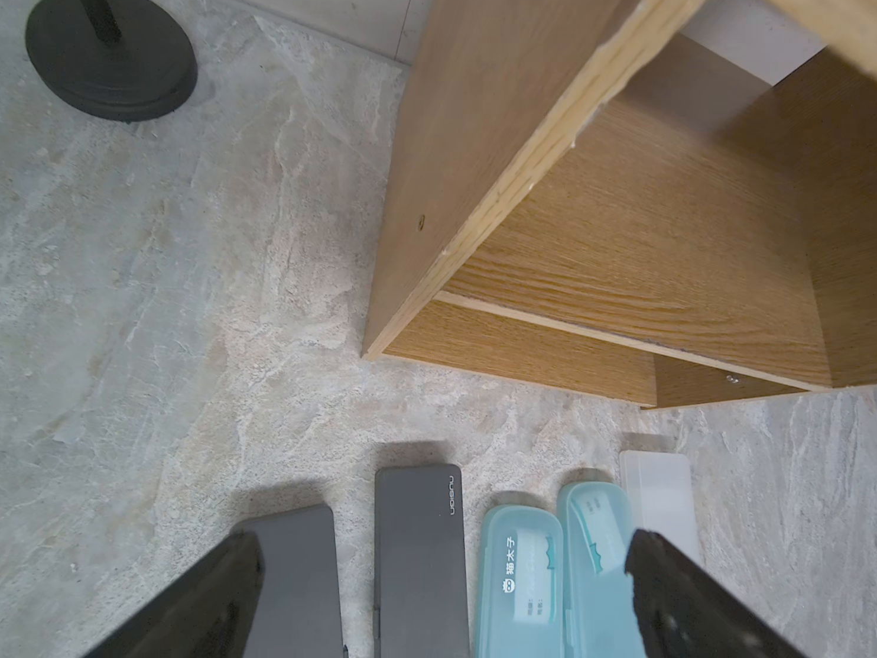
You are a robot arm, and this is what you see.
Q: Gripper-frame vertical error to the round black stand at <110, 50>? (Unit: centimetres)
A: up: 12.4 centimetres
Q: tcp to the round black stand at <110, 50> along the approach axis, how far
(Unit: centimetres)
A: 30.8 centimetres
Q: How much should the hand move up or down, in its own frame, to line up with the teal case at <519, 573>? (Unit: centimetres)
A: down: 23.3 centimetres
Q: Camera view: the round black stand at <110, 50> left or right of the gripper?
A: left
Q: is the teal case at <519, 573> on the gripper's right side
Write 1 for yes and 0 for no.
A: 1
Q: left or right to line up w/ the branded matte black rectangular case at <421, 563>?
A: left
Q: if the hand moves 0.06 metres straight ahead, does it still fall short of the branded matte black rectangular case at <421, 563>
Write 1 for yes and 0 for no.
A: 1
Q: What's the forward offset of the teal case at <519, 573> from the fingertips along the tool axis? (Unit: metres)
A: 0.140 metres
